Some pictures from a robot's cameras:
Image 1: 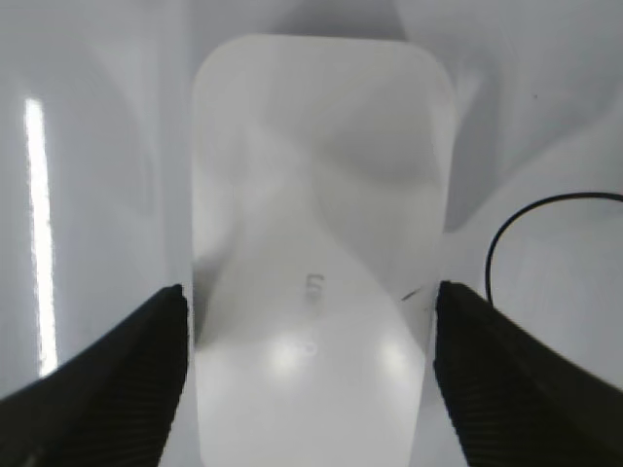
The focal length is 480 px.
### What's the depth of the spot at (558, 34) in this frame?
129 millimeters

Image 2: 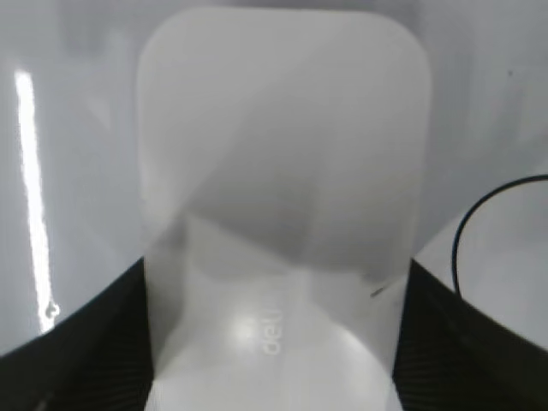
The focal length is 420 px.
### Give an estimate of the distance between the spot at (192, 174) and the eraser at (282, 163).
19 millimeters

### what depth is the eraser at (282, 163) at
87 millimeters

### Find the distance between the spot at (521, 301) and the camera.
138 millimeters

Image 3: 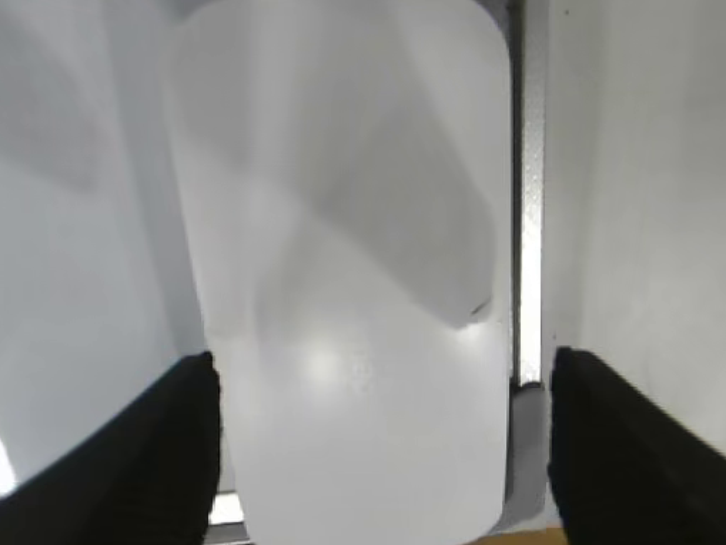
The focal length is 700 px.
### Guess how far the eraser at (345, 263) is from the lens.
135 millimeters

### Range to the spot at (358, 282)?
137 millimeters

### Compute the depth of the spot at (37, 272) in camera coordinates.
168 millimeters

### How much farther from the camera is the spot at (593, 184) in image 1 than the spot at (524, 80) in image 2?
30 millimeters

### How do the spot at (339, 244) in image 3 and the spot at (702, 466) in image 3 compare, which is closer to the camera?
The spot at (702, 466) in image 3

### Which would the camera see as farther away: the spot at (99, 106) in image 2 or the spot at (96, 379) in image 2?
The spot at (99, 106) in image 2

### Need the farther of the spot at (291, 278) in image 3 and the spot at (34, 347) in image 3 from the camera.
The spot at (34, 347) in image 3

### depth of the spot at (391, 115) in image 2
87 millimeters

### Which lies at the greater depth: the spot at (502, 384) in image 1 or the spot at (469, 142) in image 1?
The spot at (469, 142) in image 1

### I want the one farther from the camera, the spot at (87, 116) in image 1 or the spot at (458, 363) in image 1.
The spot at (87, 116) in image 1

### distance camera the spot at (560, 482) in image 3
115 millimeters

